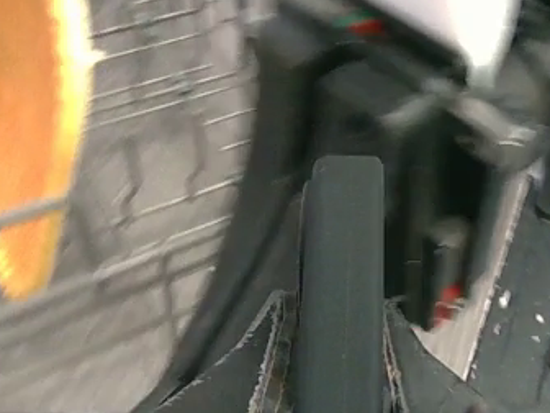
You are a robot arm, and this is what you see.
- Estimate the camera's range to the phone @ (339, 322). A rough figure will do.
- approximately 9cm
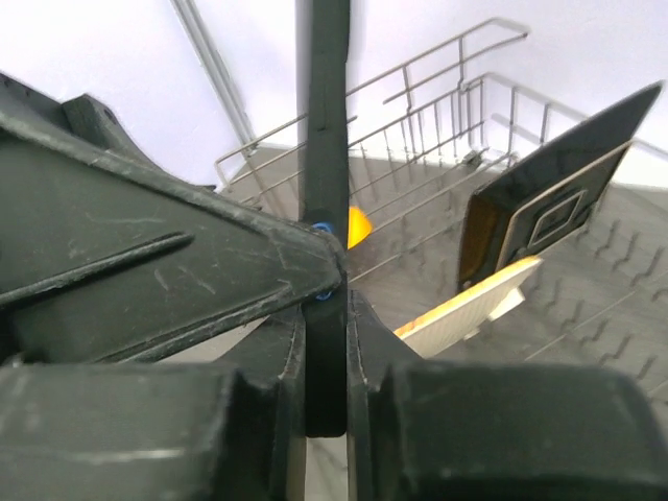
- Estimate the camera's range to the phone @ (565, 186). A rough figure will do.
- approximately 37cm
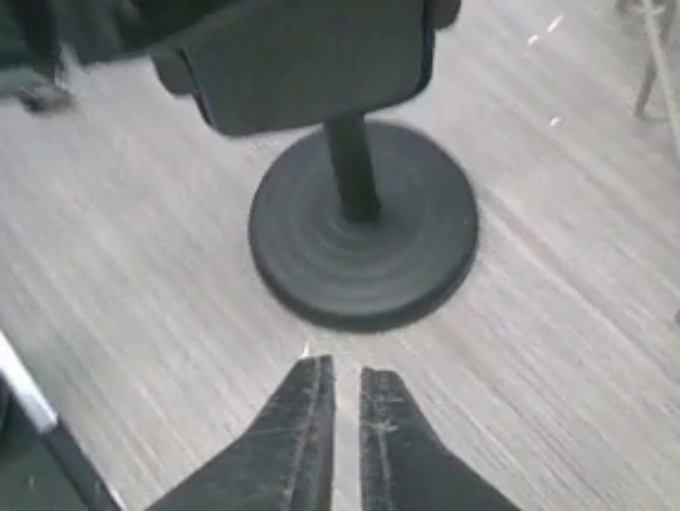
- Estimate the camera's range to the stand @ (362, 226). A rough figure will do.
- approximately 44cm
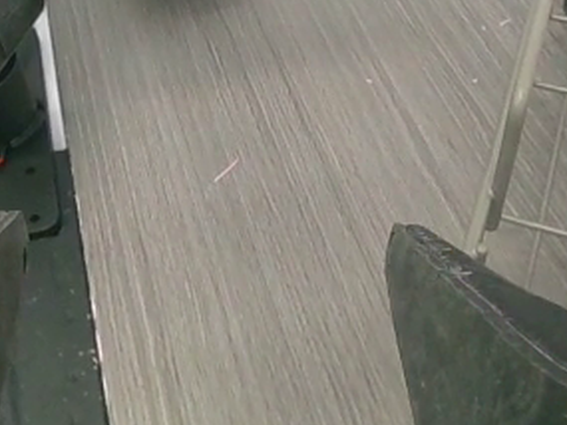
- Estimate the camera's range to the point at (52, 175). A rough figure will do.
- approximately 50cm
